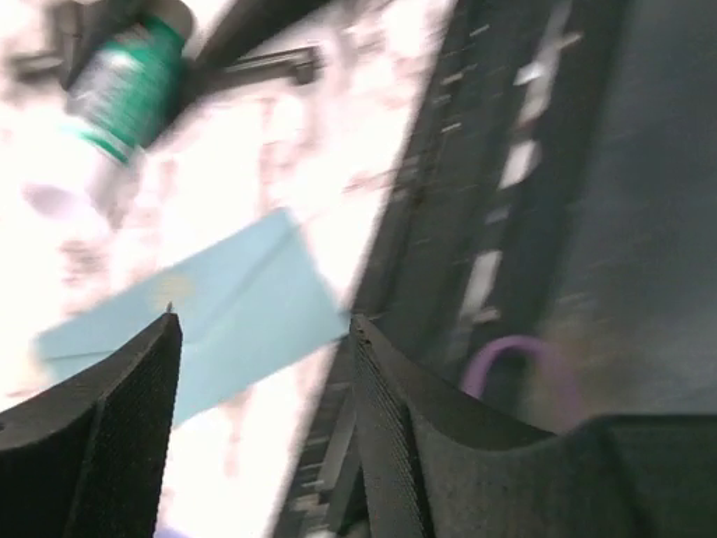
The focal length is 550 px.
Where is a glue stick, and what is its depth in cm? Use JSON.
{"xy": [119, 101], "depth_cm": 12.7}
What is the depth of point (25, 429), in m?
0.07
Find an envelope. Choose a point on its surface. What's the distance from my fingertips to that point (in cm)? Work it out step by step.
Where the fingertips would meet: at (264, 328), depth: about 14.9 cm
Envelope: at (252, 301), depth: about 42.5 cm
Forward = object depth - fingertip depth = 42.5 - 14.9 = 27.6 cm
Right of the fingertips: about -2.2 cm
Down from the fingertips: about 1.4 cm
Distance = sqrt(forward^2 + right^2 + down^2) = sqrt(27.6^2 + (-2.2)^2 + 1.4^2) = 27.7 cm
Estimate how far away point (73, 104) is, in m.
0.12
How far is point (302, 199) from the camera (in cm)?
43.6
